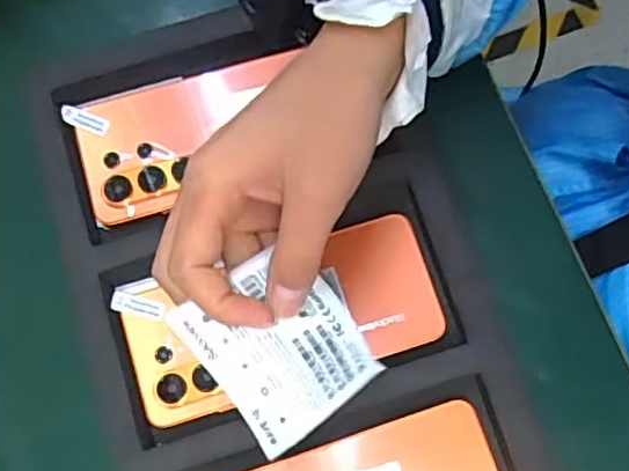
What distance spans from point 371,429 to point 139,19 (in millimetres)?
345

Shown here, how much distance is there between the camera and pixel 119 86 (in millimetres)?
436

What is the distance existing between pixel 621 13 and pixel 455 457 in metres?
1.07

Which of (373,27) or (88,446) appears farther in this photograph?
(88,446)

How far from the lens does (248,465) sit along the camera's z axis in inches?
13.81

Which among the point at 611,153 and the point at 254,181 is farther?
the point at 611,153

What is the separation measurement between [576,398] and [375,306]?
128 millimetres

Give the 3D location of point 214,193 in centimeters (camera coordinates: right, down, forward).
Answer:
(-4.1, -1.6, 29.1)

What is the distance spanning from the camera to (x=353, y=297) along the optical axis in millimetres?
379

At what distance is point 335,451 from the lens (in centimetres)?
34.9

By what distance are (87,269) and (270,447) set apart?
162 mm

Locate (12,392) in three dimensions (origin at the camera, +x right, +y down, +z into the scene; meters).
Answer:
(-0.173, 0.092, 0.396)

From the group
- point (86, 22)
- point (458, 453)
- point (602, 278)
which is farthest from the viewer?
point (86, 22)

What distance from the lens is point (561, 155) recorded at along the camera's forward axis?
49.5 centimetres

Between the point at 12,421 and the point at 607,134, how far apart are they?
0.43 metres

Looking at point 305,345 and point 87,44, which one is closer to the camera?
point 305,345

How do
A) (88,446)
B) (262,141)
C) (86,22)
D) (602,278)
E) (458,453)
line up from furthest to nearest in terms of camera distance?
(86,22) > (602,278) > (88,446) > (458,453) > (262,141)

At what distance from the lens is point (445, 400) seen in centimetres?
35.4

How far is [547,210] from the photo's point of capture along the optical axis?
419 millimetres

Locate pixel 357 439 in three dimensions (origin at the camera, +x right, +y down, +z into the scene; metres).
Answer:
(0.023, 0.110, 0.350)

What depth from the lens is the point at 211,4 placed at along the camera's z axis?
0.54m

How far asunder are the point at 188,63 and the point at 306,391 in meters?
0.23

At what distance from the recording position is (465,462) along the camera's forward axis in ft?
1.13
